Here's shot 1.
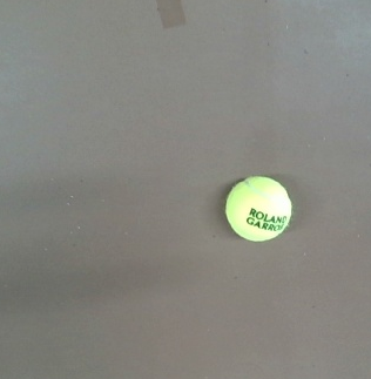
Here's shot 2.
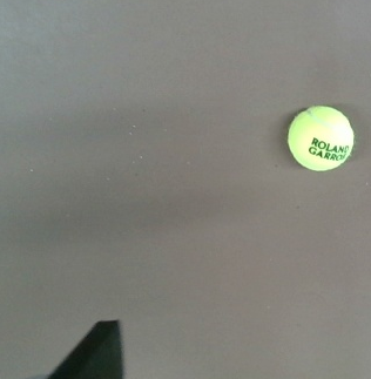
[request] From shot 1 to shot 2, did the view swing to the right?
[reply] no
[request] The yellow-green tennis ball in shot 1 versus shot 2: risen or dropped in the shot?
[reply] dropped
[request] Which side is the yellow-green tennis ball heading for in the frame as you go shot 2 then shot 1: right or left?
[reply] left
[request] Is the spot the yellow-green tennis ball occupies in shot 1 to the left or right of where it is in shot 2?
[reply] left
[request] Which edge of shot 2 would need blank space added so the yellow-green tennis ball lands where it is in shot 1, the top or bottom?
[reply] top
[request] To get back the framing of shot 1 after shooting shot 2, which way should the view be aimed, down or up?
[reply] up
